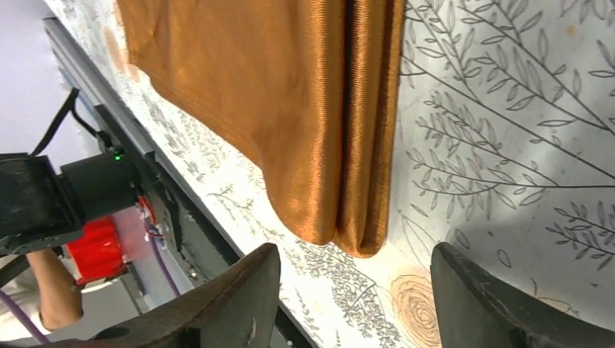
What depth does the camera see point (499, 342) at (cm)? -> 7.3 cm
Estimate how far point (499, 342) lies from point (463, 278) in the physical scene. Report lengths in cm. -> 2.9 cm
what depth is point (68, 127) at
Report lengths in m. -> 0.754 m
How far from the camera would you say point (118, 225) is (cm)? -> 84.4 cm
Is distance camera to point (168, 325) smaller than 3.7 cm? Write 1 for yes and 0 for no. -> 0
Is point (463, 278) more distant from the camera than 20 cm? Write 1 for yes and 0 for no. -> 0
